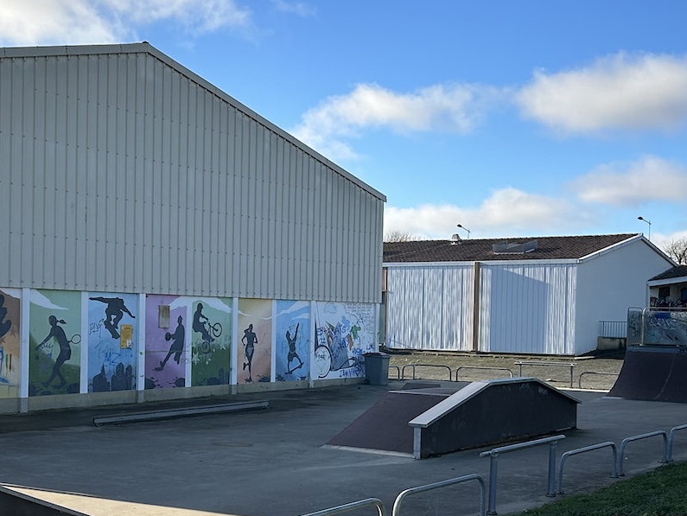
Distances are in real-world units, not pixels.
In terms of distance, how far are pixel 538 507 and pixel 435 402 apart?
6.59 m

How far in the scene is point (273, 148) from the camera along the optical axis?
111 feet

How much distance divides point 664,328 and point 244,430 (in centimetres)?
2652

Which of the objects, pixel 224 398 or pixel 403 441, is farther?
pixel 224 398

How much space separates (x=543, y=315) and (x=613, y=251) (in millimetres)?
5279

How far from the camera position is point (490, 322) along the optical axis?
52.7 metres

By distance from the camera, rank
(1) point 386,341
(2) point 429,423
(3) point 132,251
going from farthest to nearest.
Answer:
(1) point 386,341, (3) point 132,251, (2) point 429,423

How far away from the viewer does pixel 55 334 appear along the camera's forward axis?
25.7 metres

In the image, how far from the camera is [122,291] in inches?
1093

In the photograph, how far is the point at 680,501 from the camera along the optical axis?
12.5 metres

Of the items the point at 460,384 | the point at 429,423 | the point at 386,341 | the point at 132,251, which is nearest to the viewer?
the point at 429,423

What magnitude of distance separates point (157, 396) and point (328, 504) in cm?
1572

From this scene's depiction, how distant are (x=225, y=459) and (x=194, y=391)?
12.2 metres

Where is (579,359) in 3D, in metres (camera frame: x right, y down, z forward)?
(11.46, 4.99, 48.72)

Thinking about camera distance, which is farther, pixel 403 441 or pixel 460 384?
pixel 460 384

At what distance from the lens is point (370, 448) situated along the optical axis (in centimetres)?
1887

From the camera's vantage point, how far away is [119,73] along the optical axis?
28.1 metres

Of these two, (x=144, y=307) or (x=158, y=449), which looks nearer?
(x=158, y=449)

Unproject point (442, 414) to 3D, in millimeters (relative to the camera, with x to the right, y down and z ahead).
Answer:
(1821, 2917, 18362)

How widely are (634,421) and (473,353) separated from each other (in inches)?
1127

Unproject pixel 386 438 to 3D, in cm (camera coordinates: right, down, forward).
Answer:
(83, 348, 1892)

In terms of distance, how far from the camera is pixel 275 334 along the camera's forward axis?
33368 millimetres

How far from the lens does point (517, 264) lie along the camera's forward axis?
2047 inches
